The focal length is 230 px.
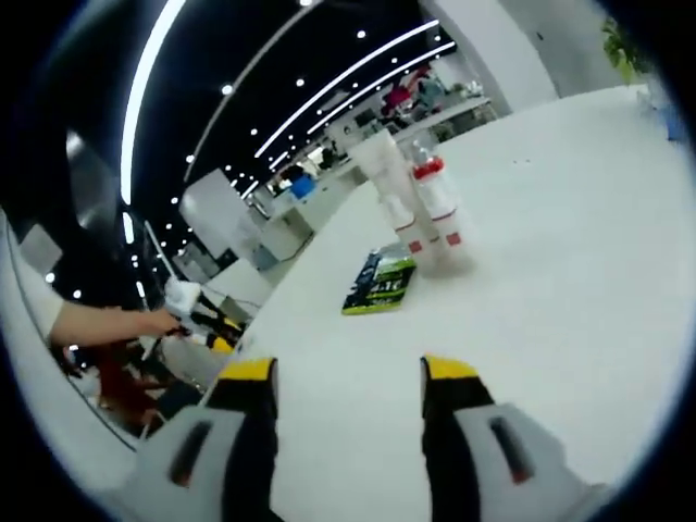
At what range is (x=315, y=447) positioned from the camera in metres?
0.17

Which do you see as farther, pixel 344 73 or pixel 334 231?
pixel 344 73

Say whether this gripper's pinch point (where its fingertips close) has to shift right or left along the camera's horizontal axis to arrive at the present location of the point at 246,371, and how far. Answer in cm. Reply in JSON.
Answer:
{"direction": "left", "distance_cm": 5.7}

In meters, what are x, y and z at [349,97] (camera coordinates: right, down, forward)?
(-0.001, -4.028, 4.676)

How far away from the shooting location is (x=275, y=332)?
0.43m

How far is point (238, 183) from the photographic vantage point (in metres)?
4.58

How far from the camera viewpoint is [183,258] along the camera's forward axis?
4248mm

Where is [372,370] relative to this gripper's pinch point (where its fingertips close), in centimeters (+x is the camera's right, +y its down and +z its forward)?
(1.3, 6.5, 9.5)

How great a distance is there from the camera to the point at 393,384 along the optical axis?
19.1 centimetres

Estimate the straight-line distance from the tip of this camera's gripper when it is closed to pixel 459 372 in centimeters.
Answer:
5.7

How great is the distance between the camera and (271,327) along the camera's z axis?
462mm

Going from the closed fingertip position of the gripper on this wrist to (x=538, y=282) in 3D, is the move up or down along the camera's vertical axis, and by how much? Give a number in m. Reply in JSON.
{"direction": "up", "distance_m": 0.032}

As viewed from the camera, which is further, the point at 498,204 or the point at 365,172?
the point at 498,204

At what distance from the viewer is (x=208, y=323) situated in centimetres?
43.1

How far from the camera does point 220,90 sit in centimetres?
208.6

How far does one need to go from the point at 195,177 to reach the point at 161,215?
114.7 cm

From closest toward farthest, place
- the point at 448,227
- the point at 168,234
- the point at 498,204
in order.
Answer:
the point at 448,227, the point at 498,204, the point at 168,234

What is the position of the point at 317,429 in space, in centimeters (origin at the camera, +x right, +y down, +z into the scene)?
(-3.5, 18.1, 19.0)

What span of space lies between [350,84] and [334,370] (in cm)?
618.6

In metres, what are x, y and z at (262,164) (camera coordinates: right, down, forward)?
(-2.053, -2.205, 4.783)

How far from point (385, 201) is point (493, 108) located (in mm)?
2804

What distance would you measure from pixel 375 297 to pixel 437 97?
4165 mm

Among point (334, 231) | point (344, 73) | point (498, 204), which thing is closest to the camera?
point (498, 204)

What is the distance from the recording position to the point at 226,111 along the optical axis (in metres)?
2.73

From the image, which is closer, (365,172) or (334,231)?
(365,172)

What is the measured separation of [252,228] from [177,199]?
80.69 inches

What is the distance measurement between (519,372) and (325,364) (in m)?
0.23
